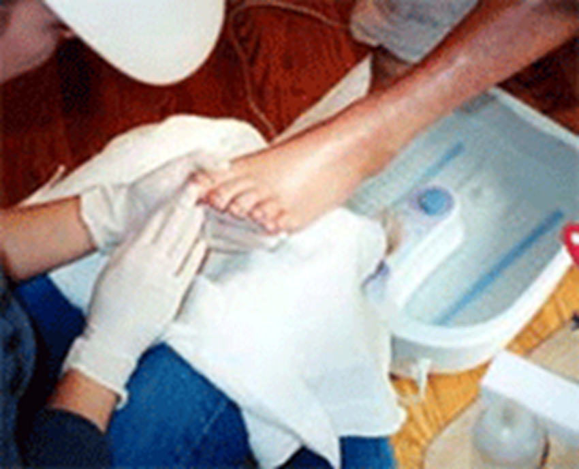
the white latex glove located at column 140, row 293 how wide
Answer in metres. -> 0.08
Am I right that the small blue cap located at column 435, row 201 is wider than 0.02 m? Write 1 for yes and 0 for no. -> 1
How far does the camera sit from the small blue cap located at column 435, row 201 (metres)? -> 1.54
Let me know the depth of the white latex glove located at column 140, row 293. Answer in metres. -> 1.31
